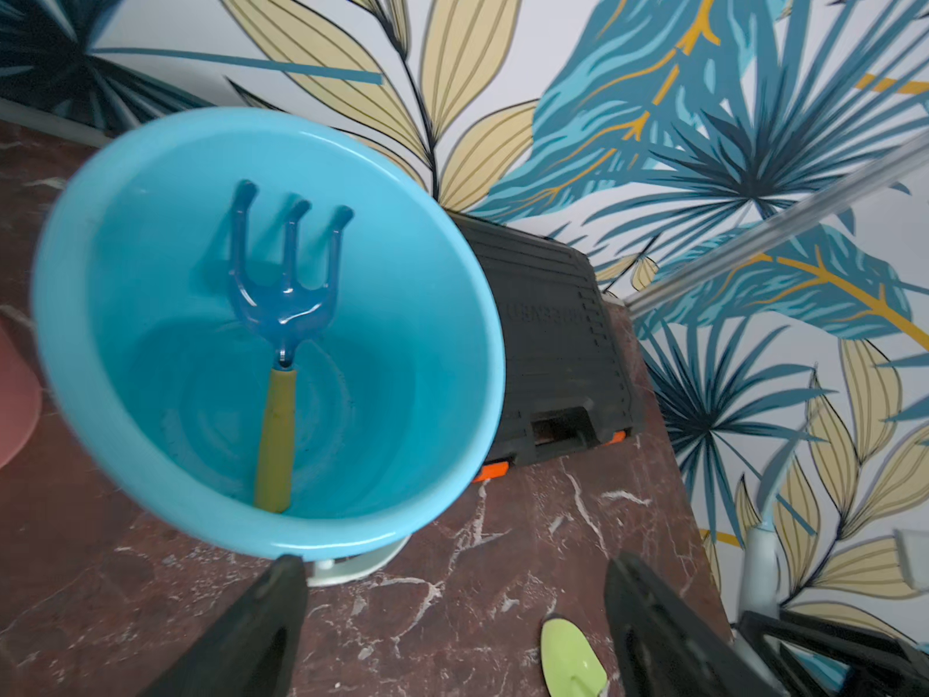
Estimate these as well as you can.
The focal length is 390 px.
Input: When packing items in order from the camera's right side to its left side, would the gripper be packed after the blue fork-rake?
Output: No
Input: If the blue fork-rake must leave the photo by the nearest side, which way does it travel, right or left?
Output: Left
